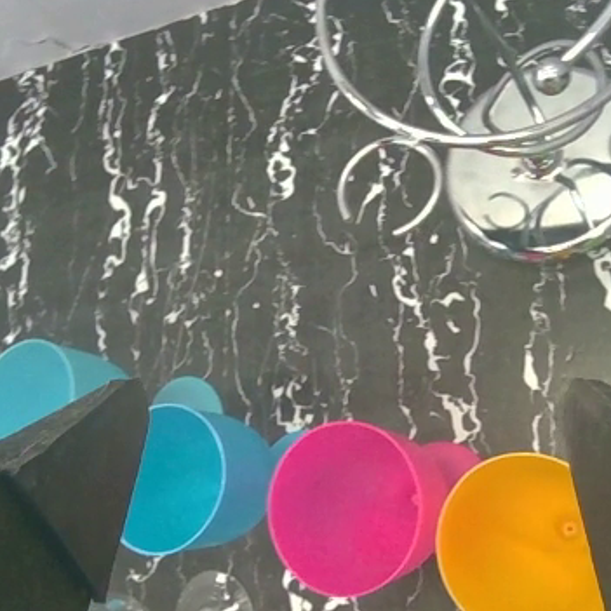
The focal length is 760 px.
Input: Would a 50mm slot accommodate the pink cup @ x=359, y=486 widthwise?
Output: nope
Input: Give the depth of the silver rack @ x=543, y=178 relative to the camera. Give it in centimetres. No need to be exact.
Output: 52cm
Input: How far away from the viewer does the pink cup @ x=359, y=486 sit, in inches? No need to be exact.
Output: 16in
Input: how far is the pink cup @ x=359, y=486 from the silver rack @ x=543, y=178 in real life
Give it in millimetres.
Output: 245mm
